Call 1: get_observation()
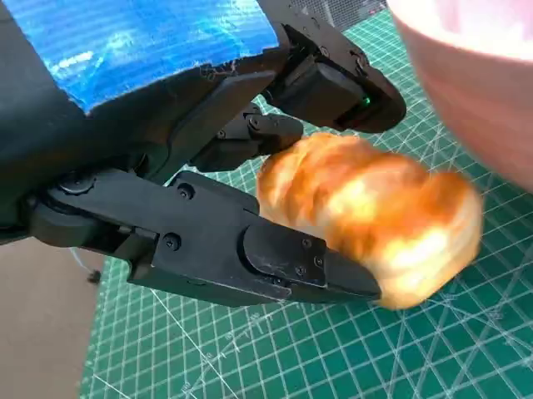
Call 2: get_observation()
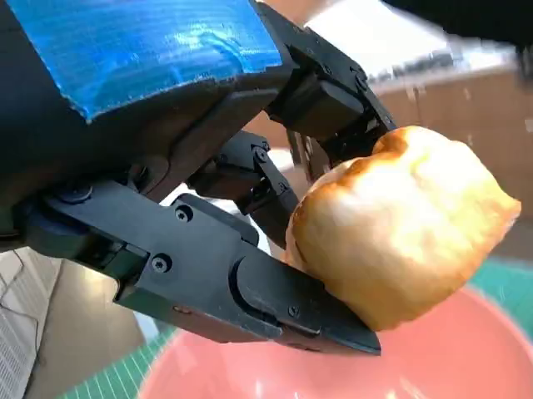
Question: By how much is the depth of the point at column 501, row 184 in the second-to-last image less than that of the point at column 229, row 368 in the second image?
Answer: 8 centimetres

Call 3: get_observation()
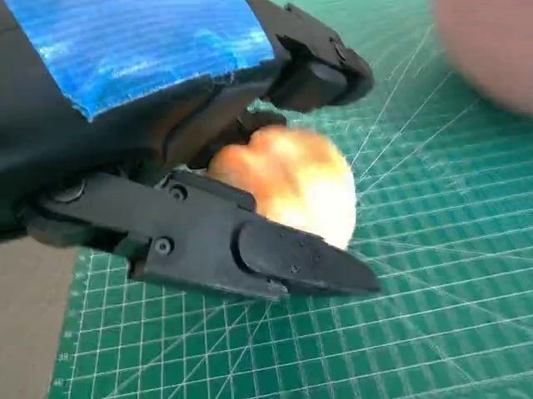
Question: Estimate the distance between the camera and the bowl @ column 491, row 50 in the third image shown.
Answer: 17 centimetres

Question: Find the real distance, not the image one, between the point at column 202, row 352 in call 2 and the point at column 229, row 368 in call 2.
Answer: 3 centimetres

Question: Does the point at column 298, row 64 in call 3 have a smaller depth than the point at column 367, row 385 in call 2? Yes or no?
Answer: Yes

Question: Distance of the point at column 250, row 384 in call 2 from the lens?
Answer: 24 centimetres

